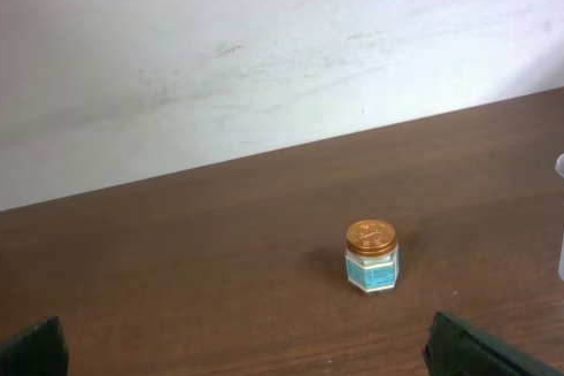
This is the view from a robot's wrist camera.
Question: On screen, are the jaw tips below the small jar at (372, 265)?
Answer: Yes.

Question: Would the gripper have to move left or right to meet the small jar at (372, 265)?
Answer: right

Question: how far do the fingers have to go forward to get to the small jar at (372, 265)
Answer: It's 0.177 meters.

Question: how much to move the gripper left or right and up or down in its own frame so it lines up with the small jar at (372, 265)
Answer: Move the gripper 0.099 meters to the right and 0.105 meters down.

